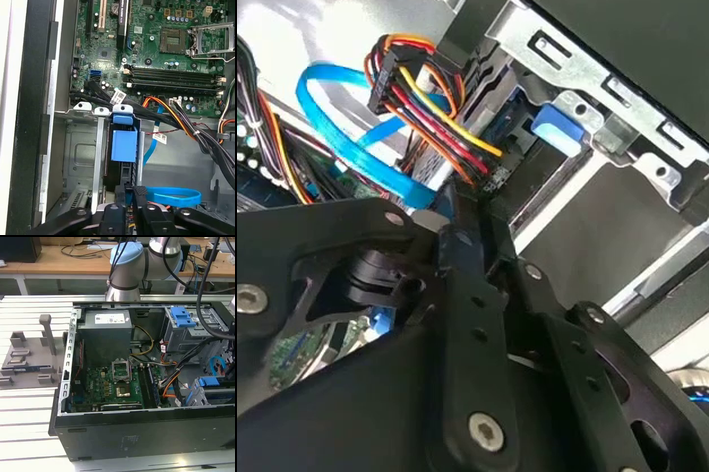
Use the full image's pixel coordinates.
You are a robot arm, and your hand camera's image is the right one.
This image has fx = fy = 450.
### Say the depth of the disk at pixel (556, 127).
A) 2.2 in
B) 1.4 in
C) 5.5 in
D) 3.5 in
C

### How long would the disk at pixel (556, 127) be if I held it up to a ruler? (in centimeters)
1.7 cm

